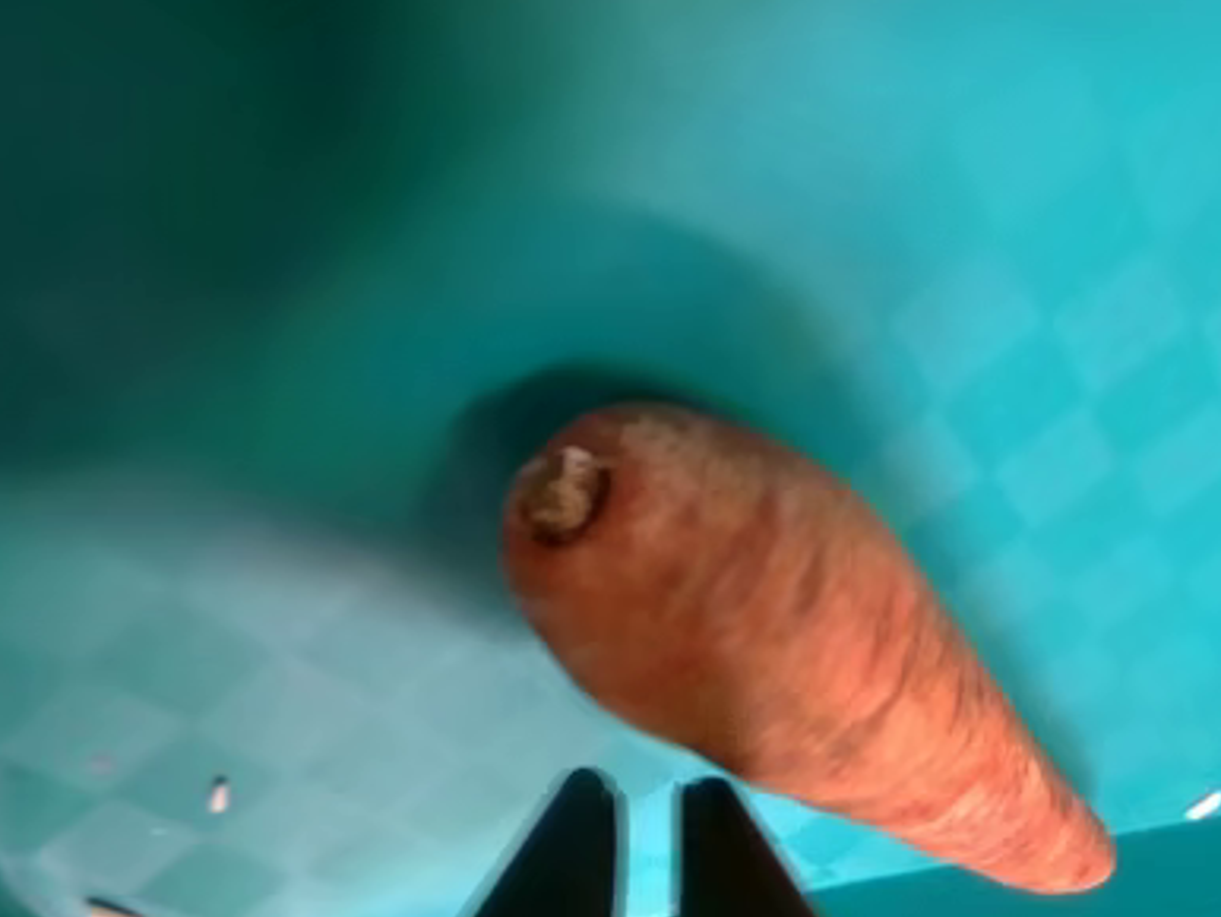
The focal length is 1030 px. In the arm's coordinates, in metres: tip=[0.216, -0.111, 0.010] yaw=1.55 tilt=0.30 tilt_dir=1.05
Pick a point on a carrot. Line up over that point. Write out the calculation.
Carrot: pixel (729, 605)
Going straight down, the gripper lands at: (590, 658)
Offset right in the picture ≈ 0.006 m
Offset up in the picture ≈ 0.028 m
Picture right, in the arm's axes = (cos(yaw), sin(yaw)) = (cos(1.55), sin(1.55)) = (0.021, 1.000)
Picture up, in the arm's axes = (-sin(yaw), cos(yaw)) = (-1.000, 0.021)
Move = offset right · picture right + offset up · picture up = 0.006 · (0.021, 1.000) + 0.028 · (-1.000, 0.021) = (-0.028, 0.007) m
Goal = tip + move = (0.216, -0.111) + (-0.028, 0.007) = (0.188, -0.104) m
Length of the move = √((-0.028)² + 0.007²) = 0.029 m
Lined up before the move (within 0.02 m)? 0.029 ≥ 0.02, so no
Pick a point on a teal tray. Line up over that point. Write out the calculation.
Teal tray: pixel (188, 194)
Going straight down, the gripper lands at: (590, 658)
Offset right in the picture ≈ -0.028 m
Offset up in the picture ≈ 0.056 m
Picture right, in the arm's axes = (cos(yaw), sin(yaw)) = (cos(1.55), sin(1.55)) = (0.021, 1.000)
Picture up, in the arm's axes = (-sin(yaw), cos(yaw)) = (-1.000, 0.021)
Move = offset right · picture right + offset up · picture up = -0.028 · (0.021, 1.000) + 0.056 · (-1.000, 0.021) = (-0.057, -0.027) m
Goal = tip + move = (0.216, -0.111) + (-0.057, -0.027) = (0.159, -0.138) m
Length of the move = √((-0.057)² + (-0.027)²) = 0.063 m
Lined up before the move (within 0.02 m)? 0.063 ≥ 0.02, so no
